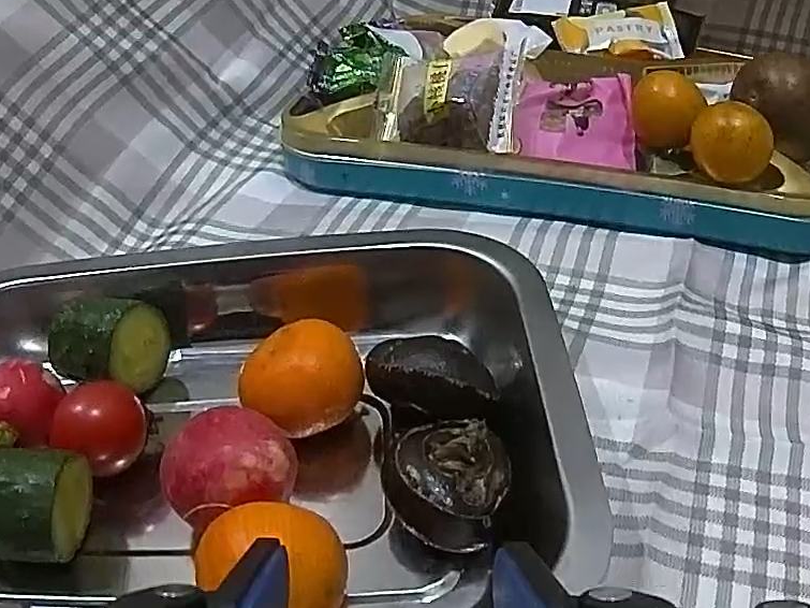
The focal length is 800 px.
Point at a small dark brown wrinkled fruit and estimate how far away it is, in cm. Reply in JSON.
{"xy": [442, 474], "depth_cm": 22.8}
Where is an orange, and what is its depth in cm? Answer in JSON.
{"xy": [299, 377], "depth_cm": 25.5}
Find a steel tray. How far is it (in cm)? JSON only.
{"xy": [418, 605], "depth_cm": 22.5}
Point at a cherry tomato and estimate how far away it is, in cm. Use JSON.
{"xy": [97, 420], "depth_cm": 24.9}
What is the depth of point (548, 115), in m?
0.370
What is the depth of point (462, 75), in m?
0.368
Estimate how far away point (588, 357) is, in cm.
29.1
